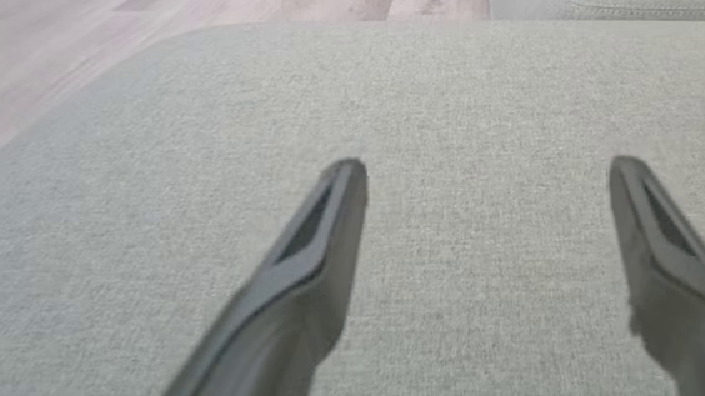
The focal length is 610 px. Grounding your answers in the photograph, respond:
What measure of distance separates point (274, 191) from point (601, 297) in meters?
0.152

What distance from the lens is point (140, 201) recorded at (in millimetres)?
305

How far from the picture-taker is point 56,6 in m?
1.752

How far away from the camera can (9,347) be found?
0.805ft

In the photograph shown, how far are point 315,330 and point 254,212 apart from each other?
202 mm

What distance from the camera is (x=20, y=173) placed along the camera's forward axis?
355 millimetres

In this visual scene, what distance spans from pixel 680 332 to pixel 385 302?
16.4 cm

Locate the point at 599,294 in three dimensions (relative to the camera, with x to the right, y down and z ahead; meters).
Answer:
(0.090, 0.036, 0.217)

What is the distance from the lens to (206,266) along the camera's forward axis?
26.1 cm

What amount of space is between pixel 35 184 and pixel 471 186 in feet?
0.711

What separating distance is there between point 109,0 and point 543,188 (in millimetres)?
1756

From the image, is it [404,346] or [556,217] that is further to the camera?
[556,217]

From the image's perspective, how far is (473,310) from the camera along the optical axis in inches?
8.70

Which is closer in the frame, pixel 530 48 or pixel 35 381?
pixel 35 381

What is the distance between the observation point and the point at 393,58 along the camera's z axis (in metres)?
0.406

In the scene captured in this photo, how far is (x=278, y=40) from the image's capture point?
46.7 cm

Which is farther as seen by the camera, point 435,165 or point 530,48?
point 530,48

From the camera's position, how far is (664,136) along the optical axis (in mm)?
284

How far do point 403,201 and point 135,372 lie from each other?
11.7 cm

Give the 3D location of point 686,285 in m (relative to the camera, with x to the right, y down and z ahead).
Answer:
(0.039, 0.011, 0.067)

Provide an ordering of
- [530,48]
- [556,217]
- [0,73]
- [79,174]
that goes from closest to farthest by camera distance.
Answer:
[556,217], [79,174], [530,48], [0,73]

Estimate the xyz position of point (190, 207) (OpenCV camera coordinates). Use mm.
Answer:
(-70, 3, 292)

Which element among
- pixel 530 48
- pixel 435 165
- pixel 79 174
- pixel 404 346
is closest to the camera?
pixel 404 346
